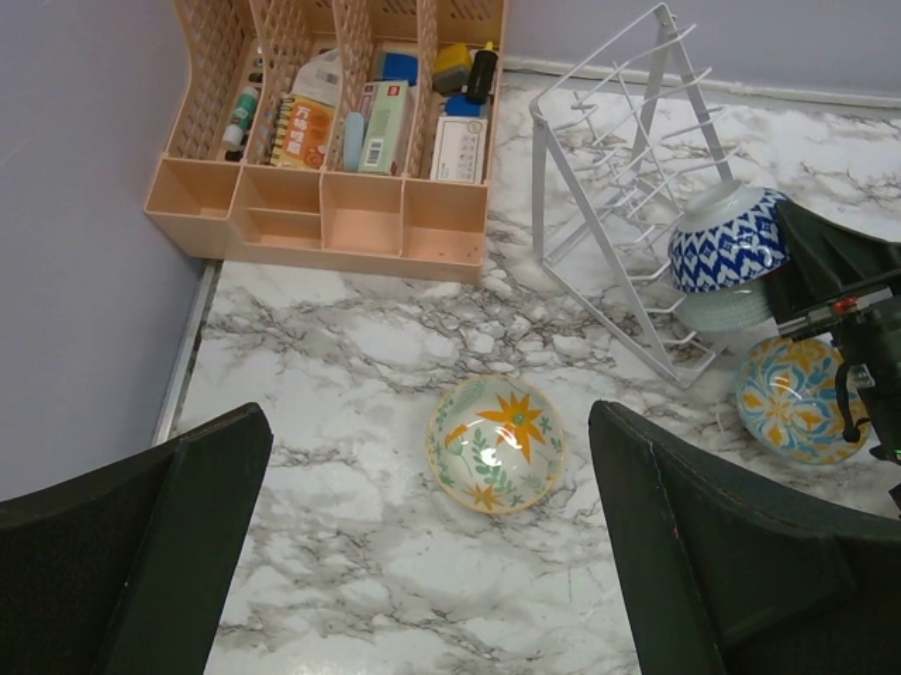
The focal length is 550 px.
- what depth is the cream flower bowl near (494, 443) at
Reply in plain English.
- Looks like 525 millimeters.
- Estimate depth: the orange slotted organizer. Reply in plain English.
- The camera is 549 millimeters from the orange slotted organizer.
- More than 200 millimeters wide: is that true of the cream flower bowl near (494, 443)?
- no
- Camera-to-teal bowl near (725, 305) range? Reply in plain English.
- Maybe 454 millimeters.
